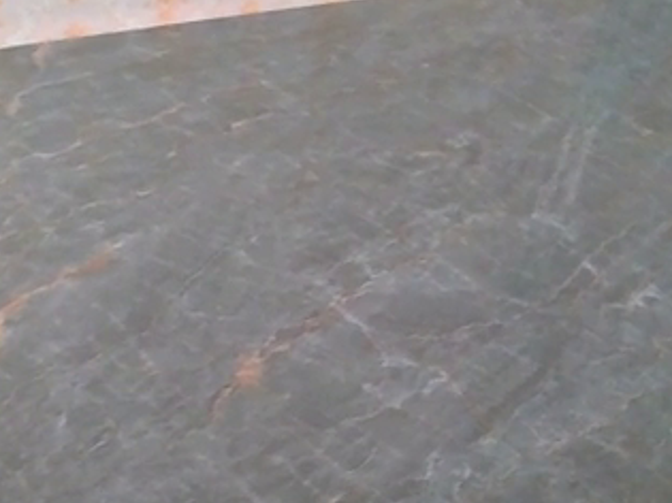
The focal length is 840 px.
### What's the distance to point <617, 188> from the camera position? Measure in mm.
524 mm

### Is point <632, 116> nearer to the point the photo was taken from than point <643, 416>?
no

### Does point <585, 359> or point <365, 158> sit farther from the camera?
point <365, 158>

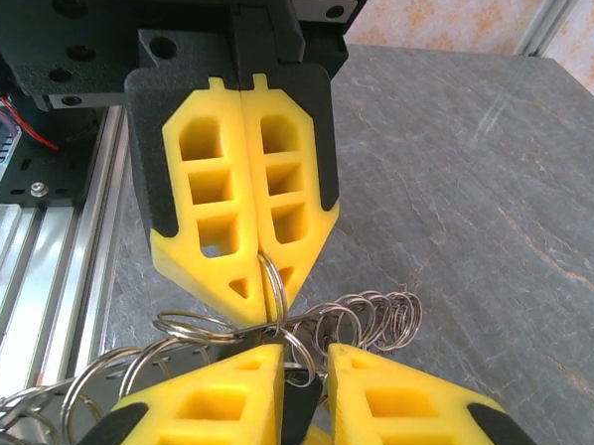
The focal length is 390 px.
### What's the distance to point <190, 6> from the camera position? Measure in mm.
93 mm

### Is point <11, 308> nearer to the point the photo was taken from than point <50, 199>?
yes

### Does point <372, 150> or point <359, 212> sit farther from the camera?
point <372, 150>

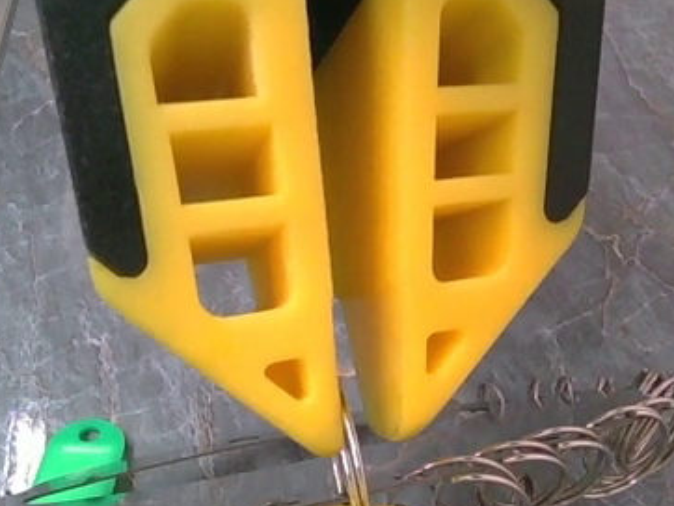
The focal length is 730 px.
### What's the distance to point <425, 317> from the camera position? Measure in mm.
91 mm

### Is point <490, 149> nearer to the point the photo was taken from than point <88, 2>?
no

